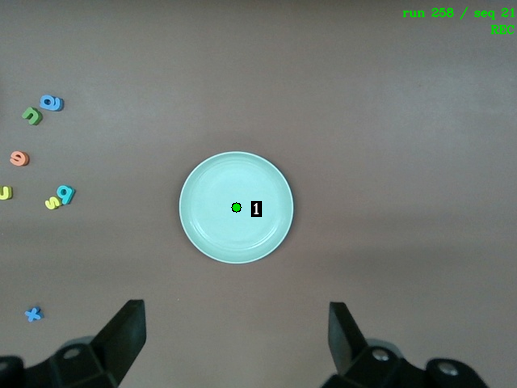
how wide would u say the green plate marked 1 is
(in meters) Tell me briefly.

About 0.199 meters.

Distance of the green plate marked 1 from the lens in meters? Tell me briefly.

0.563 meters or so.

